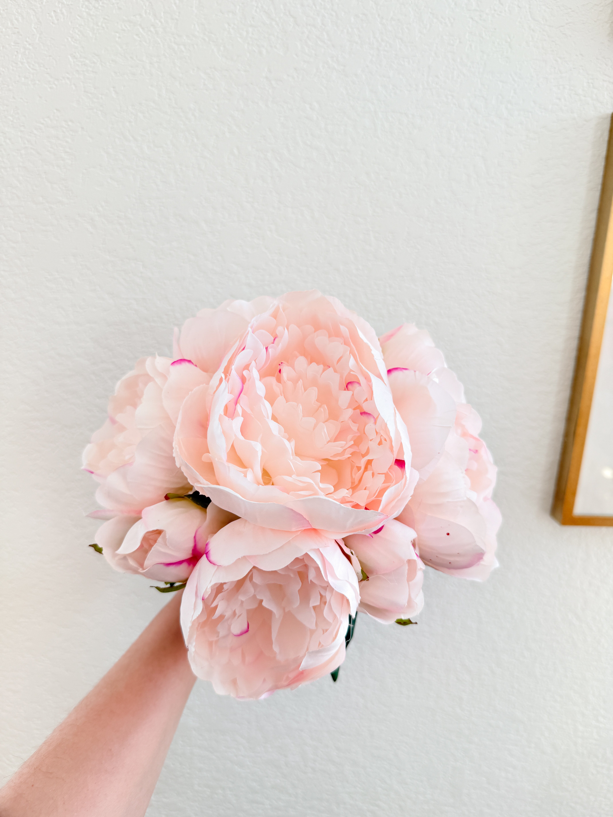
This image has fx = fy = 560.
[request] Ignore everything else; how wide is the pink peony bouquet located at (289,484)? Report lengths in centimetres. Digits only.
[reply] 24.0
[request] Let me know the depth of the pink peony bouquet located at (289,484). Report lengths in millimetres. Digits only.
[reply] 317
